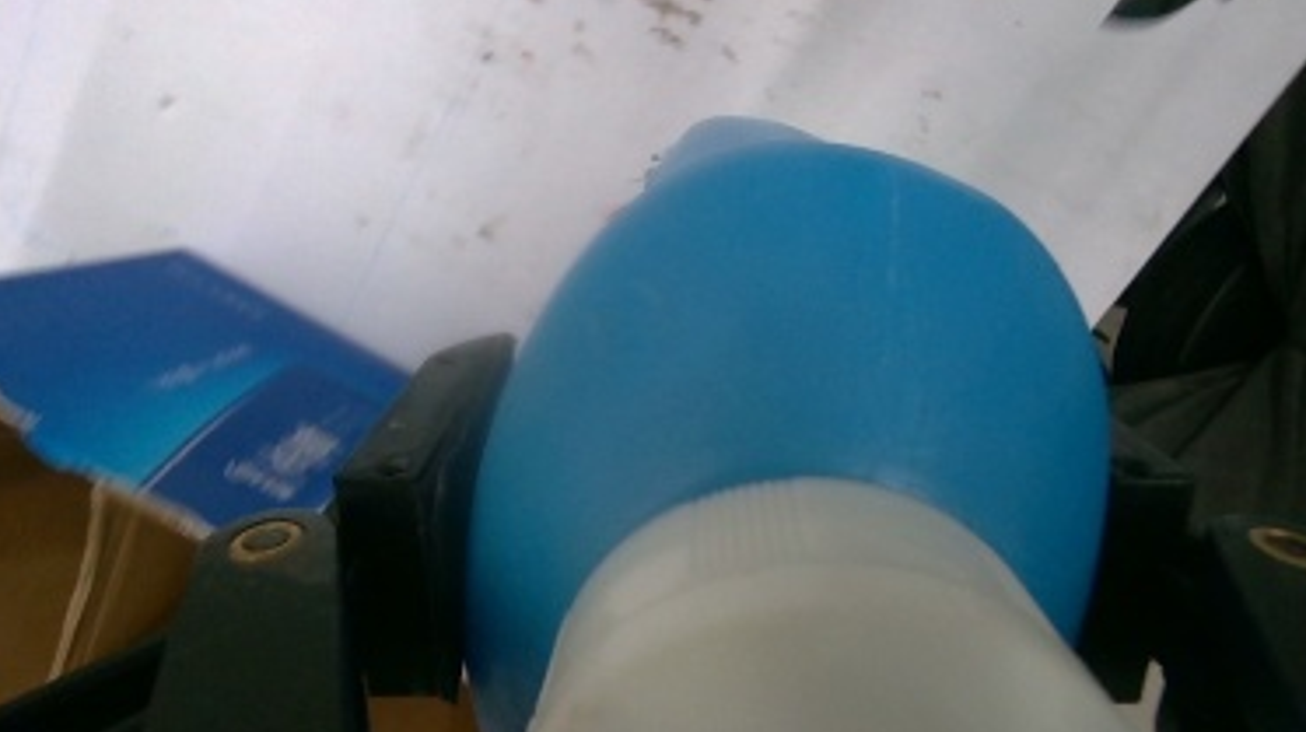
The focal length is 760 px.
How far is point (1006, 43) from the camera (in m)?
0.32
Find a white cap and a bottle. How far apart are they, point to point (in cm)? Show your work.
White cap: pixel (803, 625), depth ≈ 4.7 cm
Bottle: pixel (814, 323), depth ≈ 6.9 cm
Gap across the image ≈ 2.0 cm
Depth gap = 6.9 − 4.7 = 2.2 cm
Straight-line distance = √(gap across the image² + depth gap²) = √(2.0² + 2.2²) = 3.0 cm
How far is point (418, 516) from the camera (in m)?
0.07
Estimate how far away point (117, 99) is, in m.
0.34
